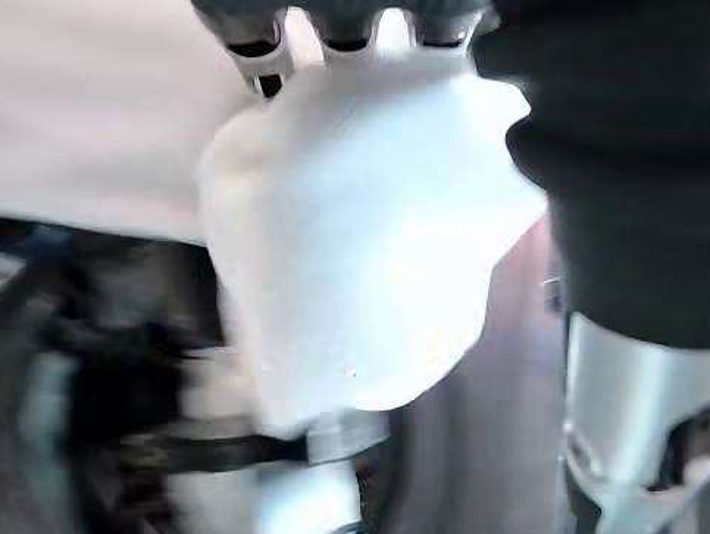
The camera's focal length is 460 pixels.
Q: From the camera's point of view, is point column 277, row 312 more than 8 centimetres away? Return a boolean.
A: True
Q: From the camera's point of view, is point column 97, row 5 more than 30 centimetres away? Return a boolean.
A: False
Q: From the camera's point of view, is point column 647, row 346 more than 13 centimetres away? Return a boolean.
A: False
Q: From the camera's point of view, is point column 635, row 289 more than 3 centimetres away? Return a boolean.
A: True
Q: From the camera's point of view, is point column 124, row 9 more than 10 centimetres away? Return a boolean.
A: True
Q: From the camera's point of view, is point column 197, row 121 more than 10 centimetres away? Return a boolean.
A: True
